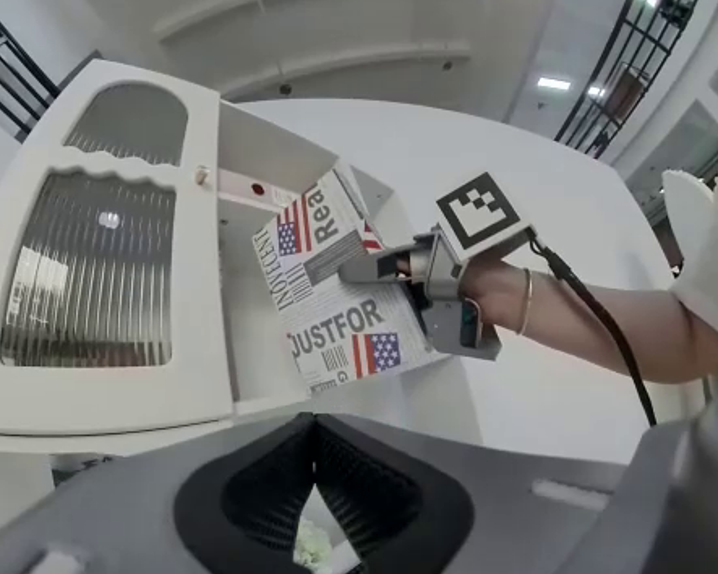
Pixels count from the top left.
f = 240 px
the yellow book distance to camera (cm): not in the image
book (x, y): x=329, y=292
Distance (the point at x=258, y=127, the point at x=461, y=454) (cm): 71.4
